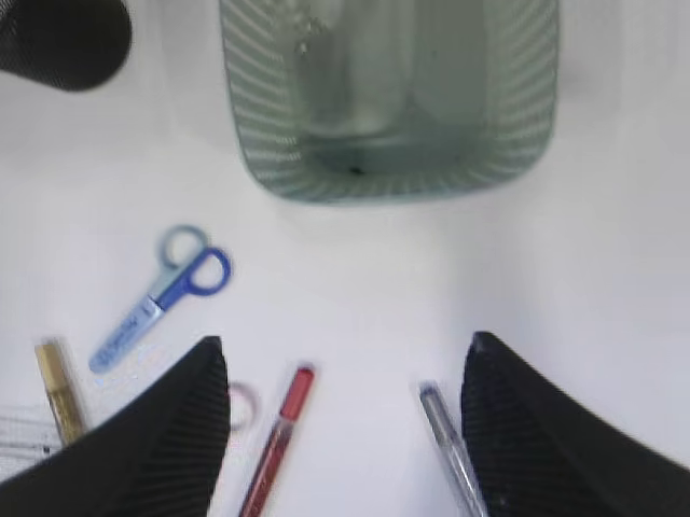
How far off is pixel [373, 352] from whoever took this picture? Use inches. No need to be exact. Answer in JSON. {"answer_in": 13}
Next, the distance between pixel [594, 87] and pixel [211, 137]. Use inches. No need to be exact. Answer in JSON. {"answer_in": 9}
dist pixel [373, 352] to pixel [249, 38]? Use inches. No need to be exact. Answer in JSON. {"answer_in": 8}
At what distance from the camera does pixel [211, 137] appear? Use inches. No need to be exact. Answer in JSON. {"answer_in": 14}
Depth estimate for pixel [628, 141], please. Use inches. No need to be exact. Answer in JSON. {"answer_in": 12}
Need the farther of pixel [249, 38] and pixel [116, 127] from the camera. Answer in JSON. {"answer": "pixel [116, 127]"}
